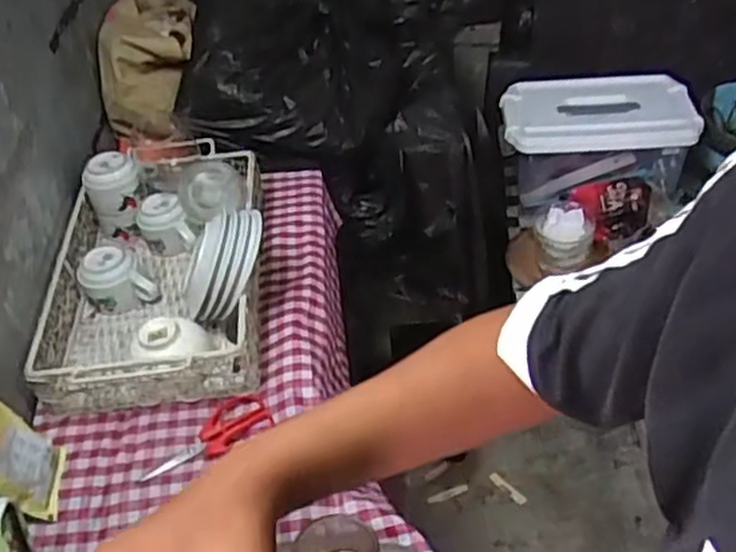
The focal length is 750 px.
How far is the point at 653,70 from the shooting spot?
1590mm

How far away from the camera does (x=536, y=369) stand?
0.43 metres

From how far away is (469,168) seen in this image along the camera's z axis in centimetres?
128.7

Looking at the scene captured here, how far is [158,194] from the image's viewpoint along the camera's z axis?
1.06m

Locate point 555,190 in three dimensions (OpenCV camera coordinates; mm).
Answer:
(395, -179, 1566)

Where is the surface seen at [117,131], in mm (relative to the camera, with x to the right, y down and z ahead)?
(-419, -241, 1256)

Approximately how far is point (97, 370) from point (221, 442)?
0.16 m

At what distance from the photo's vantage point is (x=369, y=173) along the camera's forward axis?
1.28 m

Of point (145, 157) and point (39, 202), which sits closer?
point (39, 202)

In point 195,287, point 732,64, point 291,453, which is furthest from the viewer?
point 732,64

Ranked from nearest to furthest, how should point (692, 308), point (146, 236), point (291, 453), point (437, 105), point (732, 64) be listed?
point (692, 308) < point (291, 453) < point (146, 236) < point (437, 105) < point (732, 64)

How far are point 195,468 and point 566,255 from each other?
0.82 m

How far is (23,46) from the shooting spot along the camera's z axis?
1.01 metres

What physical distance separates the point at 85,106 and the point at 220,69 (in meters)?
0.23

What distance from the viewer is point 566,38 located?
158.8 centimetres

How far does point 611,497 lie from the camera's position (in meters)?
1.52

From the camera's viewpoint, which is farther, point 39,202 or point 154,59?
point 154,59

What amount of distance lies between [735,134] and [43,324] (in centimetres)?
130.2

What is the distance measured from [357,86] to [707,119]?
0.74m

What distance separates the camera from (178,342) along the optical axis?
0.90 meters

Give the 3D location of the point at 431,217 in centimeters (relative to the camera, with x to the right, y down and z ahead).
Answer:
(11.2, -10.4, 132.6)

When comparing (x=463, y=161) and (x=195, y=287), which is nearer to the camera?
(x=195, y=287)

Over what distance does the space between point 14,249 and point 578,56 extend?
3.931ft
